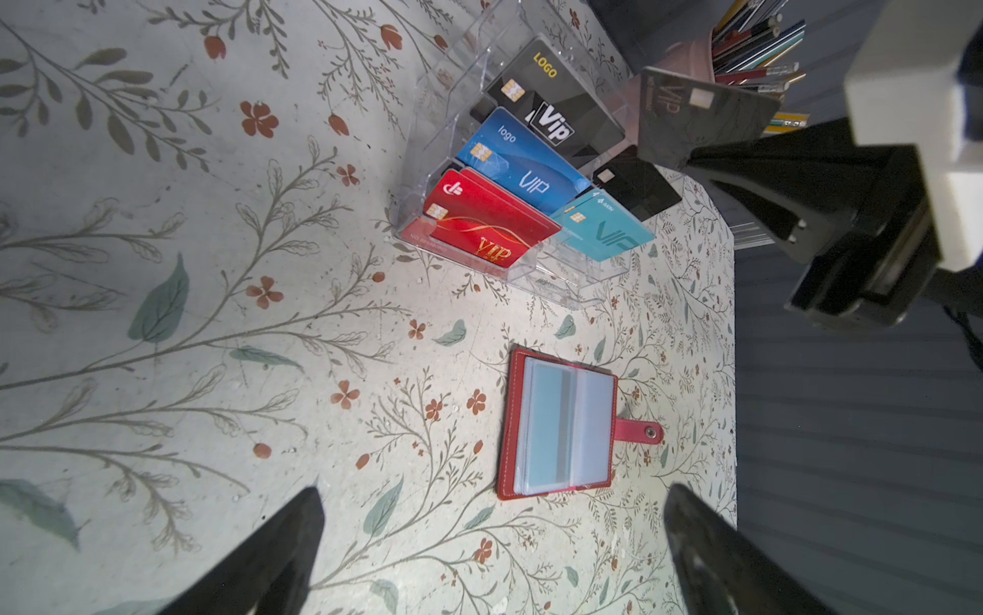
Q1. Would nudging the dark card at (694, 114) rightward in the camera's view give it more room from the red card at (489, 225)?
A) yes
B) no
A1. A

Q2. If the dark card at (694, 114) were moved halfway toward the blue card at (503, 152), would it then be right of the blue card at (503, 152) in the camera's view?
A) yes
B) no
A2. A

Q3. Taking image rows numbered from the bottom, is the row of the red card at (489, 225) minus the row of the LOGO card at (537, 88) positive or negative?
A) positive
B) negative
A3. B

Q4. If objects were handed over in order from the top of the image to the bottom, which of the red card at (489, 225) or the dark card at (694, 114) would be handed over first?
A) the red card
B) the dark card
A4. B

